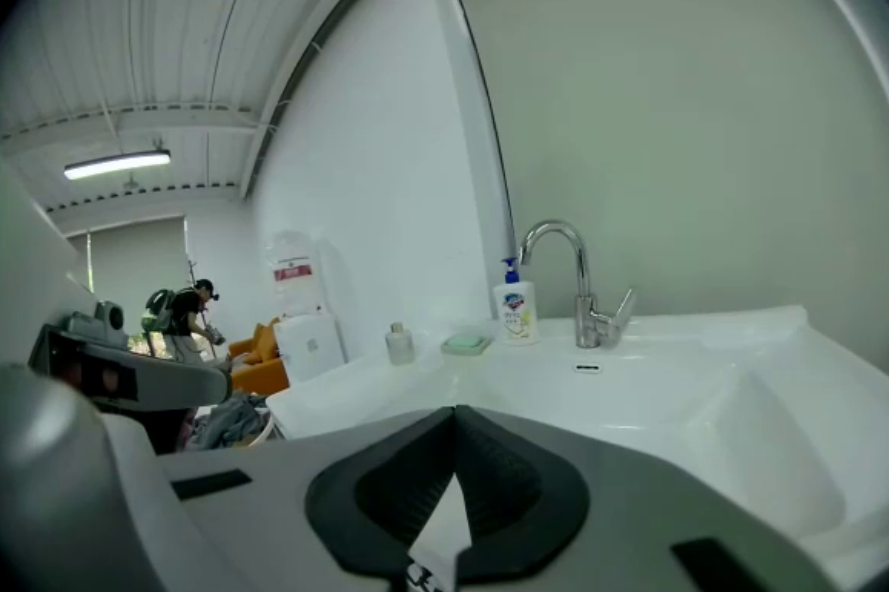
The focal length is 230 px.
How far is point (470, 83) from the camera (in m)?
0.617
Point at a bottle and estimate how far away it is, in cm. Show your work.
Pixel: (512, 296)
Opposite edges: (509, 258), (520, 344)
Span in pixels = √((520 − 509)² + (344 − 258)²) = 87 px
Actual span ≈ 19.8 cm
Distance = focal length × actual span / span in pixels = 230 × 19.8 / 87 = 52.3 cm
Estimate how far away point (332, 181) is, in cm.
106.2
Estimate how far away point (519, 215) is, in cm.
68.7
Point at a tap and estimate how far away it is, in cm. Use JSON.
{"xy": [594, 324], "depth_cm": 41.3}
